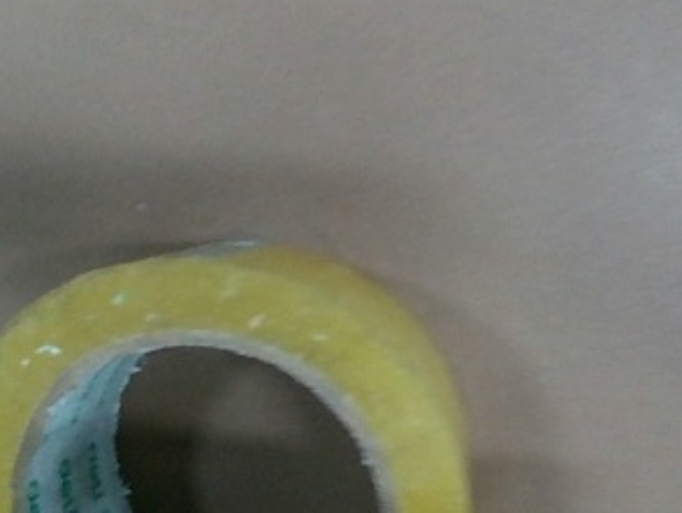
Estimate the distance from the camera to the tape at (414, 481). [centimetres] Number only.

17.9

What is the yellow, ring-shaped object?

It is a roll of tape.

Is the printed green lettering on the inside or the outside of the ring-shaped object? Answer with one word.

Inside

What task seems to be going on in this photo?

The camera seems to be positioned over a roll of tape, perhaps to pick it up, though no grasp is visible.

